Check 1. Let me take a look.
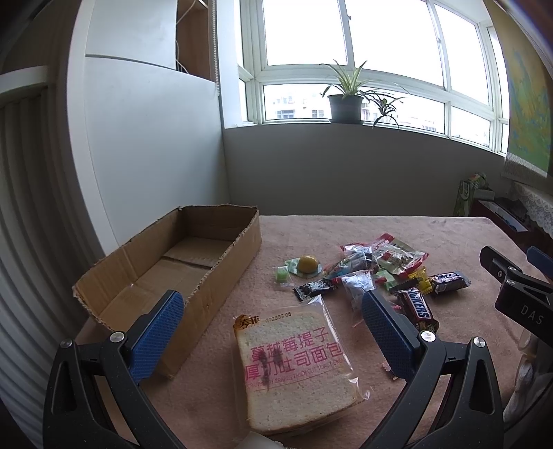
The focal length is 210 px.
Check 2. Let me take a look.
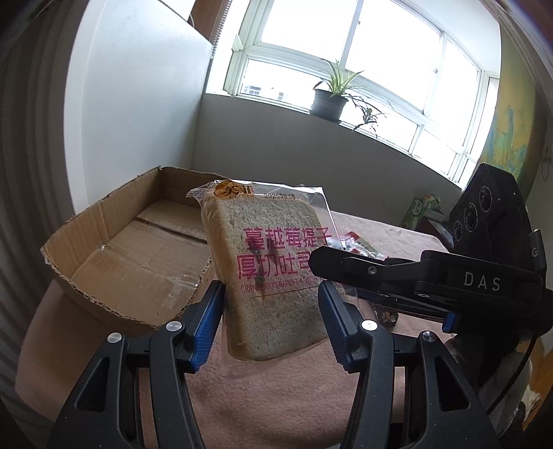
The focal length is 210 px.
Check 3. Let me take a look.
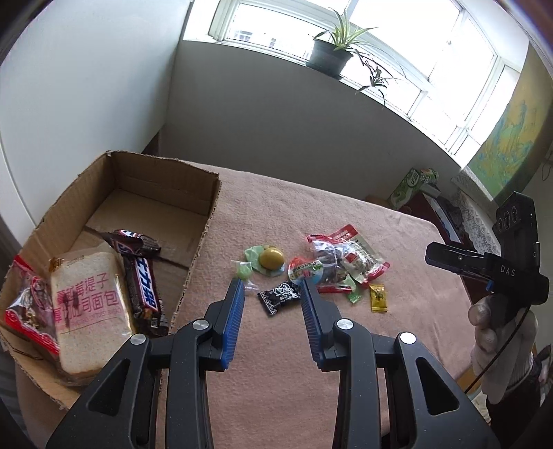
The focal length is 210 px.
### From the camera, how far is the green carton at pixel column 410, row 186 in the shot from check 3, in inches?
35.0 inches

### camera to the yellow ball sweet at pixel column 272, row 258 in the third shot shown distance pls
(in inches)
9.5 inches

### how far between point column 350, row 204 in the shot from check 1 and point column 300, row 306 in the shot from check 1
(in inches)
30.2 inches

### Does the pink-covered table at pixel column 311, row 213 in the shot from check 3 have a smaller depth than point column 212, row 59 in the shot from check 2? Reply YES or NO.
YES

